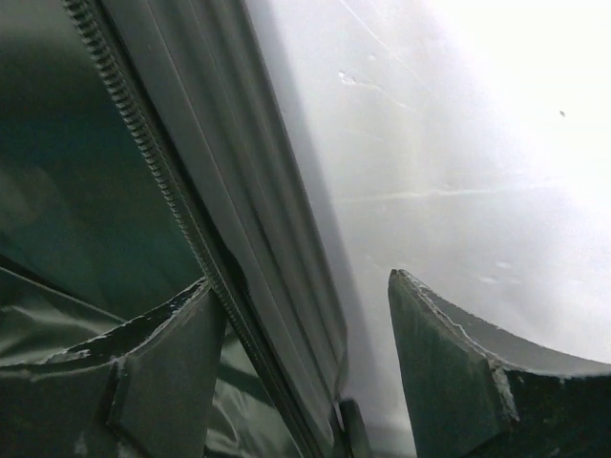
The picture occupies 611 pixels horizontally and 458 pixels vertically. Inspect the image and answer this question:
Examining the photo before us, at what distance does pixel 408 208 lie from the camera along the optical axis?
0.697 feet

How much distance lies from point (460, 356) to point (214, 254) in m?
0.068

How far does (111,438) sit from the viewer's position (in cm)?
6.4

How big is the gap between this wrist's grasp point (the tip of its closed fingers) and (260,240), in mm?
24

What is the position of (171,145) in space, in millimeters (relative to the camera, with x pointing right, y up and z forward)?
(-32, 20, 98)

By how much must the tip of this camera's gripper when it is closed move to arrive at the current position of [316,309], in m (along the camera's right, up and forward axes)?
(0.004, -0.018, 0.033)

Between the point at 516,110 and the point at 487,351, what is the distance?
123 millimetres

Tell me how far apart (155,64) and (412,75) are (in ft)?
0.363

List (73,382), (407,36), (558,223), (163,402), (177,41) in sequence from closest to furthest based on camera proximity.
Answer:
(73,382)
(163,402)
(177,41)
(407,36)
(558,223)

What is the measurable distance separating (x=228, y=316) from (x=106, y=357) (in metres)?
0.059

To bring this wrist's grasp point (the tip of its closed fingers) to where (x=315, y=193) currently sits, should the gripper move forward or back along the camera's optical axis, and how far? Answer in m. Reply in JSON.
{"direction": "forward", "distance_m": 0.080}

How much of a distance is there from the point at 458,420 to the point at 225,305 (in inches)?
2.90

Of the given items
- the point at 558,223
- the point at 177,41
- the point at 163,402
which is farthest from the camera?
the point at 558,223

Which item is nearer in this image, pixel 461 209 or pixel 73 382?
pixel 73 382

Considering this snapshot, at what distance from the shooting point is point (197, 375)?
0.348 feet

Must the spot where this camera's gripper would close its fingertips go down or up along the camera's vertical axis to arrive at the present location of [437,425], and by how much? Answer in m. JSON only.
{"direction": "down", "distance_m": 0.026}

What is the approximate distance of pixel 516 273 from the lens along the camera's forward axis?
8.34 inches

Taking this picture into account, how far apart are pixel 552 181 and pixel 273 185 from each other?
0.120 metres

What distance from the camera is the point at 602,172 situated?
0.542 feet

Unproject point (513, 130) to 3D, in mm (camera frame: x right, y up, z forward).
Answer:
(86, 41, 168)

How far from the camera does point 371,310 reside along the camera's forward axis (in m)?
0.274

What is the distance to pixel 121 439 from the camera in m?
0.066

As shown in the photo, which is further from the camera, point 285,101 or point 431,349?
point 285,101

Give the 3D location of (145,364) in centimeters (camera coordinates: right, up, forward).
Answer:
(-2.9, -2.4, 7.4)

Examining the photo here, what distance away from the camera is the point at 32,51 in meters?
0.200

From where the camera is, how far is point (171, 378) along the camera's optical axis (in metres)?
0.087

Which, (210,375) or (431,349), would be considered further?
(210,375)
